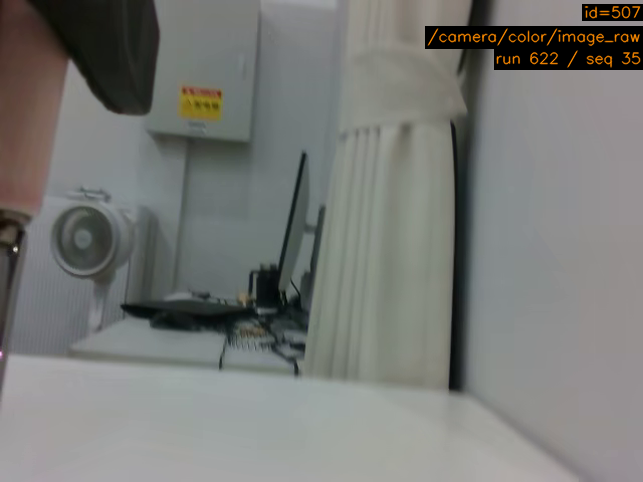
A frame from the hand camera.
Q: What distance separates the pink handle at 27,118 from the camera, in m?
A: 0.109 metres.
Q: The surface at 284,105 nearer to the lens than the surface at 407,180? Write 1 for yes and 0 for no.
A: 0
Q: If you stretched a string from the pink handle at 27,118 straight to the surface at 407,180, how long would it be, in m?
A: 0.681 metres.
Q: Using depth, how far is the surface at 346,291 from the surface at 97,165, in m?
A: 2.625 metres.
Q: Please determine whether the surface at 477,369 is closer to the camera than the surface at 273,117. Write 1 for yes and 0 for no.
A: 1
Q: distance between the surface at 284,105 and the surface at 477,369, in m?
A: 2.696 metres.
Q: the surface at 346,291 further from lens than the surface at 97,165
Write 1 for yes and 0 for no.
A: 0
